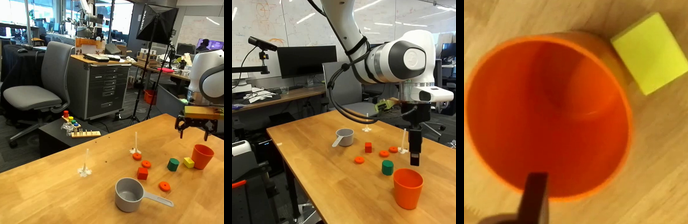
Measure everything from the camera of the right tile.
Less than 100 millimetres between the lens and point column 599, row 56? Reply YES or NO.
NO
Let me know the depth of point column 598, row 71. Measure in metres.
Approximately 0.263 metres
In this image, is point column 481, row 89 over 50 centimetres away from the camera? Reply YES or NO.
NO
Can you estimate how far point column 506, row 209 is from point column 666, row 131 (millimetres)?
Approximately 132 millimetres
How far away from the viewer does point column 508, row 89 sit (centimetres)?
Approximately 23.1 centimetres
